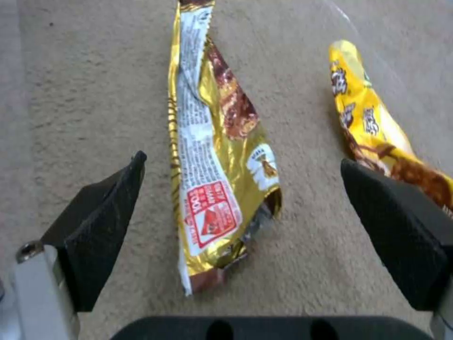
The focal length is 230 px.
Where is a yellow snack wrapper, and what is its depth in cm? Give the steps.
Pixel: (225, 187)
Opposite edges: (170, 148), (266, 139)
Apparent size = √((266 − 170)² + (148 − 139)²) = 96 px
Real size ≈ 6.7 cm
Distance from the camera = focal length × real size / apparent size = 230 × 6.7 / 96 = 16.1 cm
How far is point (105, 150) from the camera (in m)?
0.163
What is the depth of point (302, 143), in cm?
21.6
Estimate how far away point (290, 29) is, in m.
0.296
